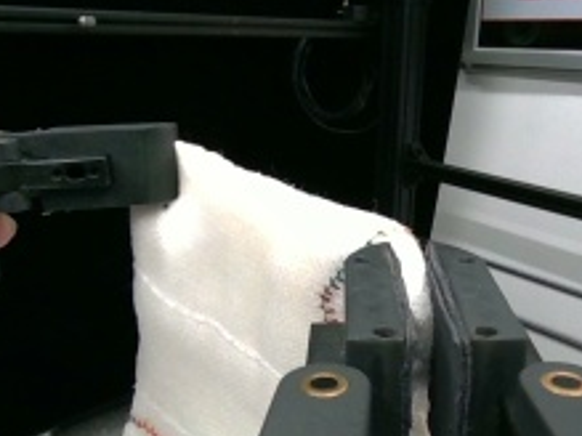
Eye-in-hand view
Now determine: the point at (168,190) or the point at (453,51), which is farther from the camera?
the point at (453,51)
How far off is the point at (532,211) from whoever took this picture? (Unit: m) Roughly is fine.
around 1.5 m
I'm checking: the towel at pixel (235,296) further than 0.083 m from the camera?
yes
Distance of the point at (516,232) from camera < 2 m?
yes
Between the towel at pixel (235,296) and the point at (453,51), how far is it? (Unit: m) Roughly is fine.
around 1.4 m
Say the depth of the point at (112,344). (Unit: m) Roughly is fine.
around 1.5 m
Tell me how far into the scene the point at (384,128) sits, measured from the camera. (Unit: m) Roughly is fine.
around 1.4 m
